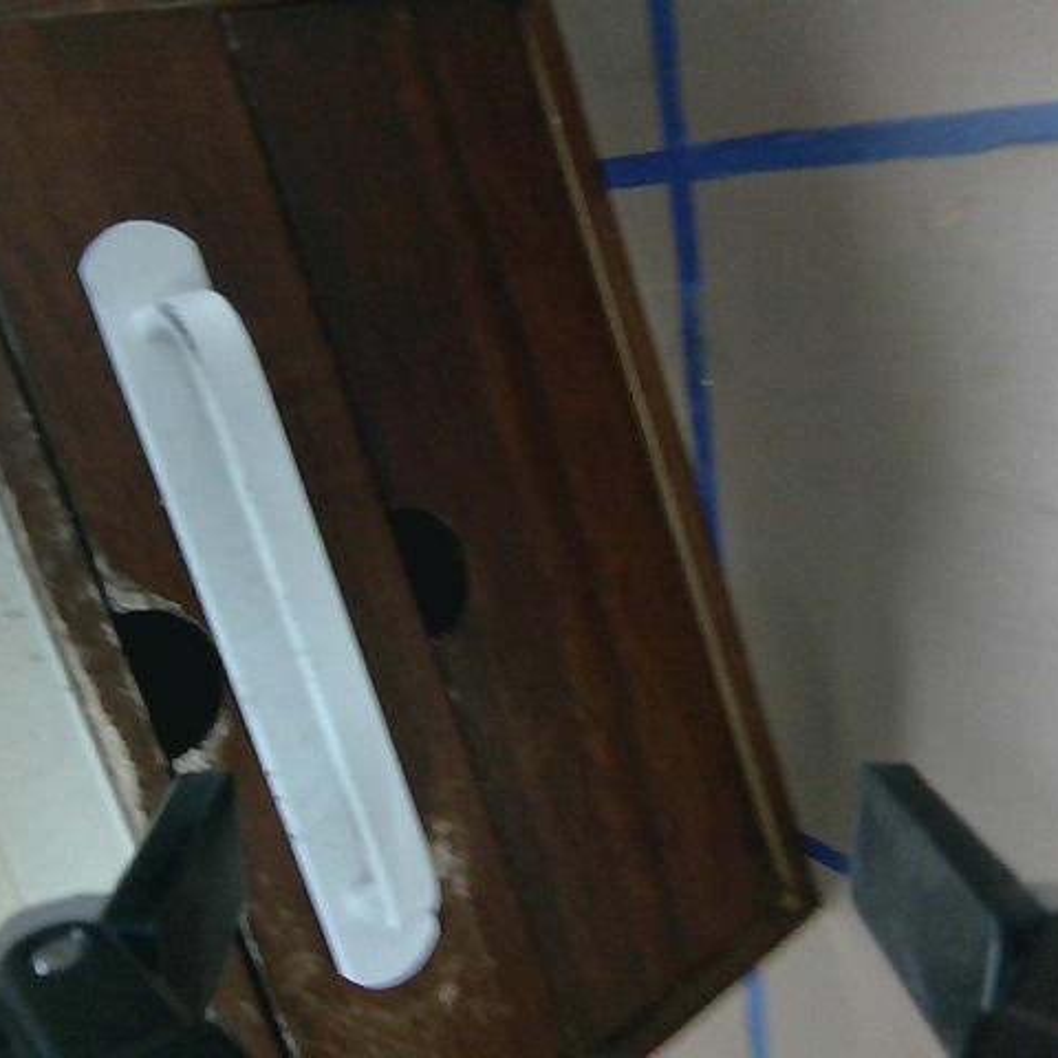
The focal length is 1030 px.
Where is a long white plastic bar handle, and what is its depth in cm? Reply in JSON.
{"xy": [179, 347], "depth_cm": 24.3}
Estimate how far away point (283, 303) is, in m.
0.275
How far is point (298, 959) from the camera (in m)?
0.269
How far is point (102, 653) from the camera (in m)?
0.247
